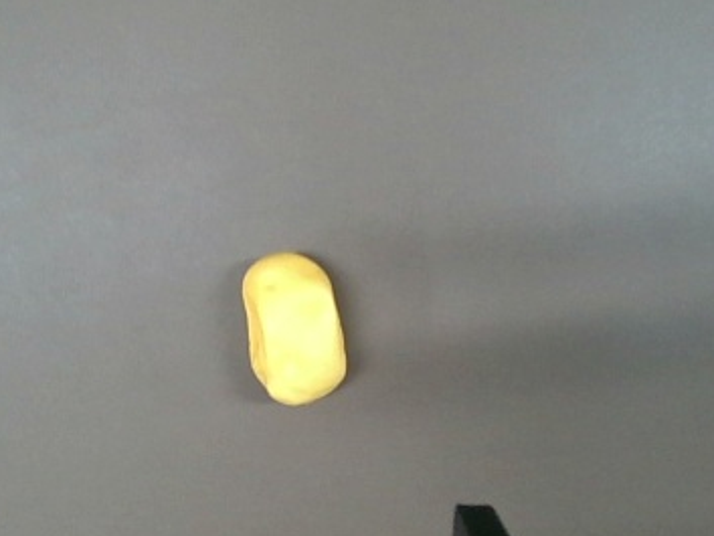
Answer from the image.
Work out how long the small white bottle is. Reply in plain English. I can't see the small white bottle here.
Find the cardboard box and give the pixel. I can't tell, because I don't see any cardboard box.
